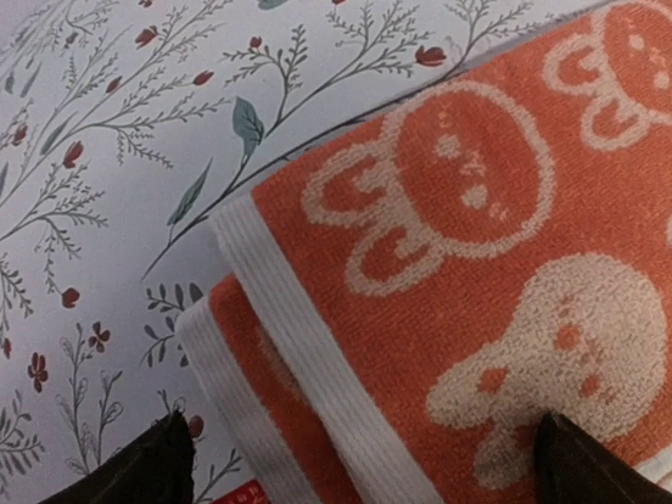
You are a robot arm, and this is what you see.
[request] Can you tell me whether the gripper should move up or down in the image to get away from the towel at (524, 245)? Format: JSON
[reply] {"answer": "down"}
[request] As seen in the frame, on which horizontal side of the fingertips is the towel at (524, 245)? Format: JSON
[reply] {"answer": "right"}
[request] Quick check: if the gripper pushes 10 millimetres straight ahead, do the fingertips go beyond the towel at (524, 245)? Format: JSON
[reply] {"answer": false}
